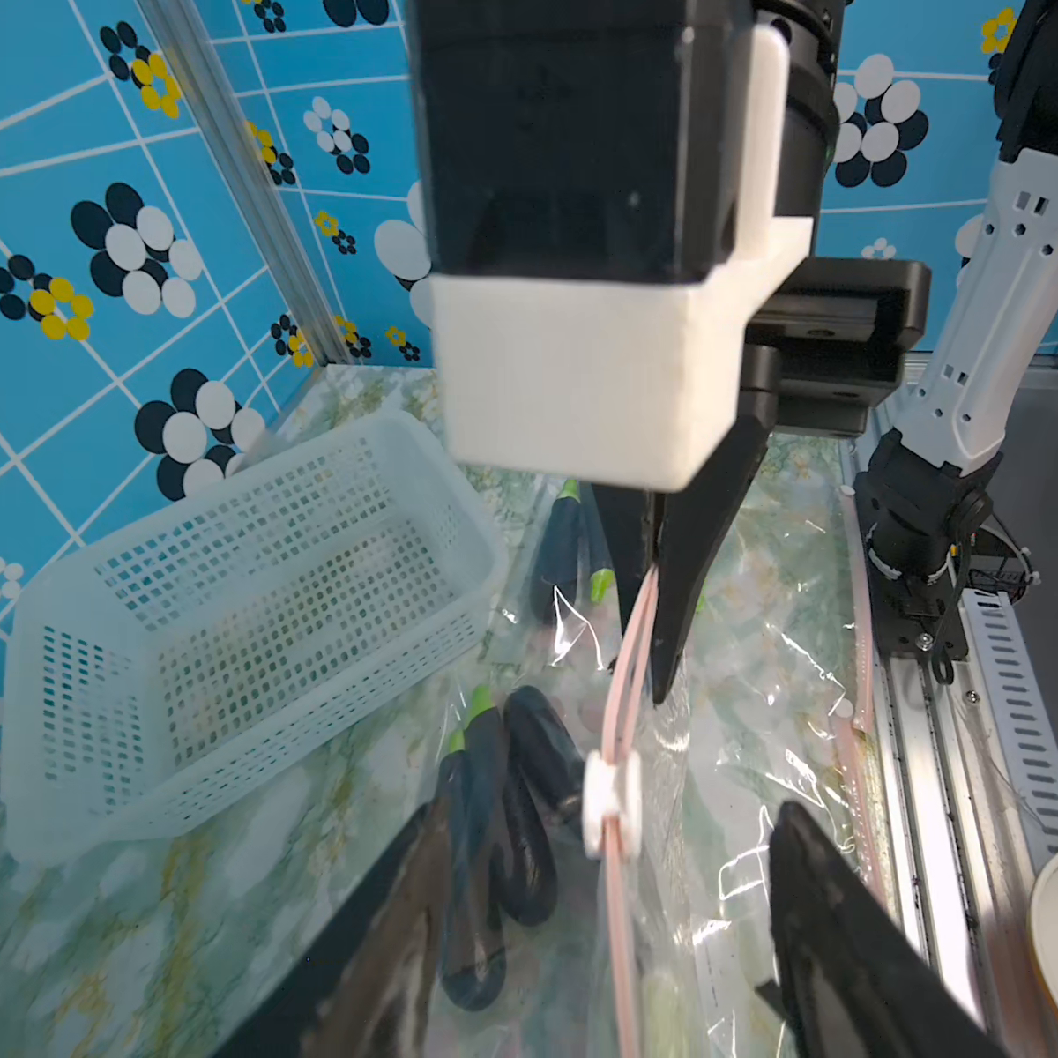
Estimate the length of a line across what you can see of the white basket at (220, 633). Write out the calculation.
Actual size ≈ 25.2 cm
Edge pixels: (164, 510), (289, 764)
Apparent size = √((289 − 164)² + (764 − 510)²) = 283 px
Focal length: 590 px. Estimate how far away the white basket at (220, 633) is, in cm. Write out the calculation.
Depth = focal length × actual size ÷ apparent size = 590 × 25.2 ÷ 283 = 52.5 cm
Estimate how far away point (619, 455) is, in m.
0.07
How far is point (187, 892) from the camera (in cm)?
43.4
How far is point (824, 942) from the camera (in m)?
0.07
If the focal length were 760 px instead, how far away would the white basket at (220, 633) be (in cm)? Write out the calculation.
Depth = focal length × actual size ÷ apparent size = 760 × 25.2 ÷ 283 = 67.7 cm
